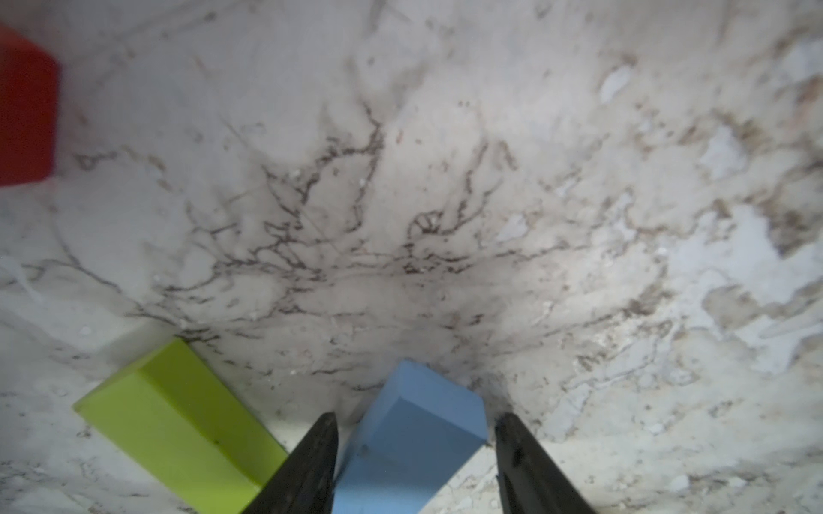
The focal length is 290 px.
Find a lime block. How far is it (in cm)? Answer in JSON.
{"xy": [177, 423], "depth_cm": 8.5}
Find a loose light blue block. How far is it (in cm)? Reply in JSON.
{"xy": [414, 427], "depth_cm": 7.7}
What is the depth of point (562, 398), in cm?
9.3
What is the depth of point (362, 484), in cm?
8.7
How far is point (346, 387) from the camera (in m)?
0.097
